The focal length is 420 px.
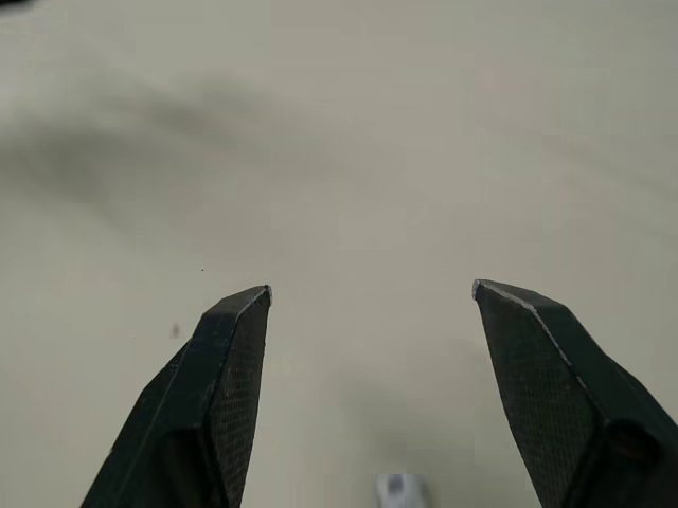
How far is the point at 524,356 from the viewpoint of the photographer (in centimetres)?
7.7

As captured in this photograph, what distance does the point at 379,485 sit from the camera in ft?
0.325

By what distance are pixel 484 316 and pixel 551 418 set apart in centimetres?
3.3

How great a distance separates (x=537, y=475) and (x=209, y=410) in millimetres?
58

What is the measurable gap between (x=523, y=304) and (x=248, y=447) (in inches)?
2.31

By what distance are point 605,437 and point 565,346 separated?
0.014 metres

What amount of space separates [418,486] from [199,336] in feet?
0.219

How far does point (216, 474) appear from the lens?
6.2cm

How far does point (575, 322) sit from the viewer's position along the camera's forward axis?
7.0 cm

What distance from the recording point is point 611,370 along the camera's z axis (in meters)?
0.062

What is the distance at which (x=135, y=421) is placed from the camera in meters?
0.061

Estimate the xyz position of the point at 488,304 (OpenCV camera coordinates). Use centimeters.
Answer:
(3.4, 1.1, 9.5)

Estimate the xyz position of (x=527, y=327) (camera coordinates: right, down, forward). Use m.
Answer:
(0.034, 0.013, 0.076)

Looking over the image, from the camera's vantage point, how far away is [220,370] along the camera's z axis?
6.5 cm

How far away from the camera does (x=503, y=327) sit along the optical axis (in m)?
0.087

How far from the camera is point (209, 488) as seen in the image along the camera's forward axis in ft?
0.203

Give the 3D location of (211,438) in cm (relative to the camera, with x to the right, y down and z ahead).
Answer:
(-1.9, 2.7, 6.0)
